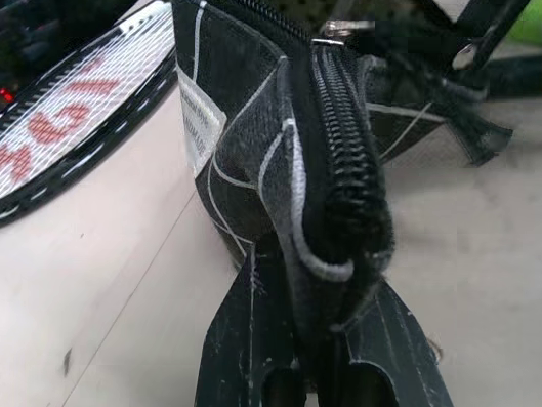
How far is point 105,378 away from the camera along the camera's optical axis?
0.18 metres

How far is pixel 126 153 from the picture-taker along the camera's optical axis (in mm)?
331

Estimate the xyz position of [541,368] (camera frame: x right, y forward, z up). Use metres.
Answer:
(0.081, 0.120, -0.050)

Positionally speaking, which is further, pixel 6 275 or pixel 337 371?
pixel 6 275

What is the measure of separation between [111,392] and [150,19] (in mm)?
457

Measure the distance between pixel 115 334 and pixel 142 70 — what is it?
0.947 ft

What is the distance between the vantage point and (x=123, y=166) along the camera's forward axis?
0.32m

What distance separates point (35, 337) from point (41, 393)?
0.131ft

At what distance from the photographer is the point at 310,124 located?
2.44 inches

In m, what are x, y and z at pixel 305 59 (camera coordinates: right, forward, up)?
(0.006, 0.071, 0.025)

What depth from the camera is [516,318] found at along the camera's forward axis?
13.3cm

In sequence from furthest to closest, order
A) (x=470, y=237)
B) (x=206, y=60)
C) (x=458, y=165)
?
1. (x=458, y=165)
2. (x=470, y=237)
3. (x=206, y=60)

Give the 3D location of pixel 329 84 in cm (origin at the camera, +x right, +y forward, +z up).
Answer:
(0.9, 6.6, 1.9)

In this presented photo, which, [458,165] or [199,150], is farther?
[458,165]

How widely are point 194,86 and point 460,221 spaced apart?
0.12 meters

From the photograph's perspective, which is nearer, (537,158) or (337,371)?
(337,371)

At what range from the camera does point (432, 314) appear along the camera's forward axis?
0.14 m

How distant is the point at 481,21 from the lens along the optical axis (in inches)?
6.63

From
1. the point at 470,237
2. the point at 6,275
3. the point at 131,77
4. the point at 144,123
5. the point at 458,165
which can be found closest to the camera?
the point at 470,237

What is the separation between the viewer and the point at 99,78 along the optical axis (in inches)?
17.21

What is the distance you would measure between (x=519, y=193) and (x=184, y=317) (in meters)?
0.16

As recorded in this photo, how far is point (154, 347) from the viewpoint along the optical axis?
18.6 centimetres

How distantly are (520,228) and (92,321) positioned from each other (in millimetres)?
209
